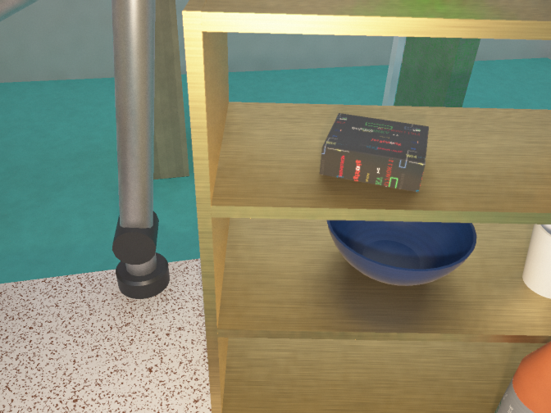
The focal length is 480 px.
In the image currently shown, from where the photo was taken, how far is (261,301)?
50.0cm

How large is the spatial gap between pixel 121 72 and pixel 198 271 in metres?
0.348

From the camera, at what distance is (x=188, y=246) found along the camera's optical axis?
2.008 m

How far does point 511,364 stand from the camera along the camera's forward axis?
62.6cm

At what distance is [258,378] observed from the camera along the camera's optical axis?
593 mm

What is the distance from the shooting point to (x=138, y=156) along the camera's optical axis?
59.0cm

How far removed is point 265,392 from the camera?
1.892ft

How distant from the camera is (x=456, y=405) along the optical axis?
574mm

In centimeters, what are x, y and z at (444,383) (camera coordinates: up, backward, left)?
(-22.0, -59.8, -21.0)

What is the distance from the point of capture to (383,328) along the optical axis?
0.476 meters

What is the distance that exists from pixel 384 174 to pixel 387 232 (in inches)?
7.84

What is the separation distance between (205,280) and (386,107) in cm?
29.3

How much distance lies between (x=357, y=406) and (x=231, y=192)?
0.328 metres

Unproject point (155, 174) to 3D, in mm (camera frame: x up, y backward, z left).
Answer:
(164, -2409, 609)

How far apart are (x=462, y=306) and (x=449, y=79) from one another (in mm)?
1318

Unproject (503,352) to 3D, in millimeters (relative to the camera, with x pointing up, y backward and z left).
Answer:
(-194, -640, -301)

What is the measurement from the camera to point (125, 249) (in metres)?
0.657

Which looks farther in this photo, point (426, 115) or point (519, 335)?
point (426, 115)

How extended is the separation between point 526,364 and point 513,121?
25.7 centimetres
